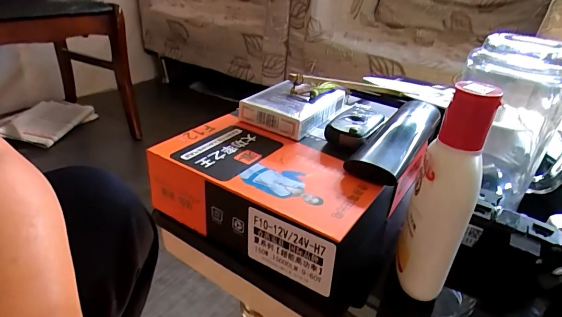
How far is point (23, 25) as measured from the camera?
1.01 meters

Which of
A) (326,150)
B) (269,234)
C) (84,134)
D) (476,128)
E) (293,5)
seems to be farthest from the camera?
(84,134)

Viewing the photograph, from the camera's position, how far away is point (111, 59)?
4.308ft

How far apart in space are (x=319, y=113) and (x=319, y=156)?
4.8 centimetres

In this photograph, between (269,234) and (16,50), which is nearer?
(269,234)

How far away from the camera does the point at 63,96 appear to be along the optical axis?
1.56 m

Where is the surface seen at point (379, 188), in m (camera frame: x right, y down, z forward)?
(0.065, 0.020, 0.246)

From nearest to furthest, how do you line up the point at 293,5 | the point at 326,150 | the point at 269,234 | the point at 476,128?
1. the point at 476,128
2. the point at 269,234
3. the point at 326,150
4. the point at 293,5

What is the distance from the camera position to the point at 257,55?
1.31m

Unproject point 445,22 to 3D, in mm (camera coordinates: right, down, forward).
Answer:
(620, -514, 1408)

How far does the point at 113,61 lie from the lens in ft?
4.30

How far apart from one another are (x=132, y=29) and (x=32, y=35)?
907mm

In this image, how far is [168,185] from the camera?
26.8cm

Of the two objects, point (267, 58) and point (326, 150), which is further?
point (267, 58)

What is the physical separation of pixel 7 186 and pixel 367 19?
138.0 centimetres

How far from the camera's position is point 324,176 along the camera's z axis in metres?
0.26

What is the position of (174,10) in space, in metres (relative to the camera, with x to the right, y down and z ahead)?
(-0.512, -0.710, 1.795)

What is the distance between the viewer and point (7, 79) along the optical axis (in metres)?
1.44

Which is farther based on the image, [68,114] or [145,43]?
[145,43]

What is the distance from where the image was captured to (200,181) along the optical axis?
24.7cm

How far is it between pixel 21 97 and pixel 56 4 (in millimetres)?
487

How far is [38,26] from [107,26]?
0.673ft

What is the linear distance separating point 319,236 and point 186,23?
151.3 cm
